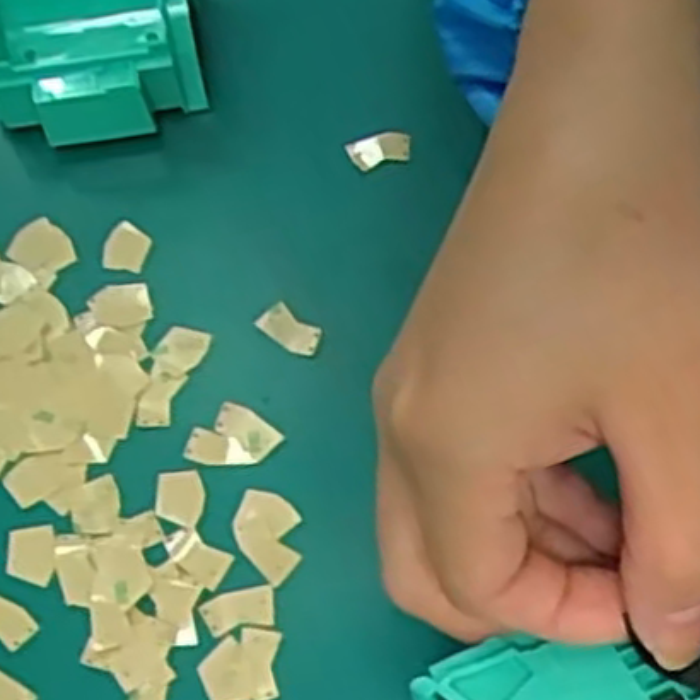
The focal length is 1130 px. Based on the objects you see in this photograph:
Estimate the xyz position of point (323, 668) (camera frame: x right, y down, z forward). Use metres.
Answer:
(-0.007, 0.089, 0.320)

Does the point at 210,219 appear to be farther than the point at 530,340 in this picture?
Yes

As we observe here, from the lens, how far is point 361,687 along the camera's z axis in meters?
0.32

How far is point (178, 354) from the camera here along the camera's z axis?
13.91 inches

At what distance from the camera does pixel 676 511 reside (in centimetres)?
22.5

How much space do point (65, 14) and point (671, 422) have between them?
0.834 ft

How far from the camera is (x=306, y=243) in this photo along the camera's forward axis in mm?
364

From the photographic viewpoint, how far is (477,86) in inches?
12.84

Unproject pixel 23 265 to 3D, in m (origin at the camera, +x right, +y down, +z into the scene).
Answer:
(-0.105, -0.027, 0.365)

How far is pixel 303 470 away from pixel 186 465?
3.5cm

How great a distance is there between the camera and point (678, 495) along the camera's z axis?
0.22 m

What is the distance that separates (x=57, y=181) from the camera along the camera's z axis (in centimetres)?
37.2

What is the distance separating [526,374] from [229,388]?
0.495 ft

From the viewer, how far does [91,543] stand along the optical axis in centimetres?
33.5

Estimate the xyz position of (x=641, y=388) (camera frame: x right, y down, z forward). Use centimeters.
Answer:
(5.6, 0.7, 21.9)

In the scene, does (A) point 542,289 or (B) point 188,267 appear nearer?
(A) point 542,289

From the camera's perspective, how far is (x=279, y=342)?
0.35 m

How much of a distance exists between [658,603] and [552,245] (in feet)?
0.26

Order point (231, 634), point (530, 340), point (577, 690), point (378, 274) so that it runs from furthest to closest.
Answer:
1. point (378, 274)
2. point (231, 634)
3. point (577, 690)
4. point (530, 340)

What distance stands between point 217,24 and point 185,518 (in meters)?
0.17

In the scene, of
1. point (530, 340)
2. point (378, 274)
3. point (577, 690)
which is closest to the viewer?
point (530, 340)

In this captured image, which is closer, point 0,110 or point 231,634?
point 231,634

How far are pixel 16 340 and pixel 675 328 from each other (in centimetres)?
21.4
